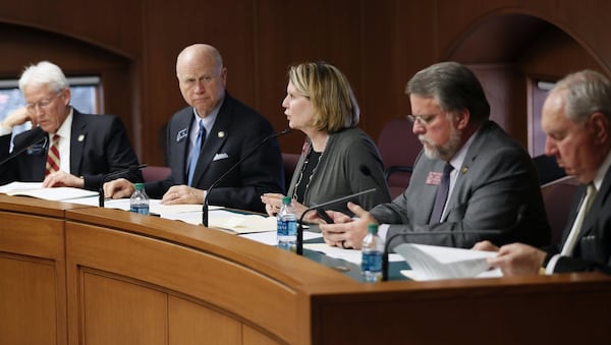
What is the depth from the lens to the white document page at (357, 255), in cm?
515.6
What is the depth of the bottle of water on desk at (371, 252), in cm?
442.6
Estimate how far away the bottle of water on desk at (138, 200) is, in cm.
660.8
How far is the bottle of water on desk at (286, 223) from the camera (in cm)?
554.6
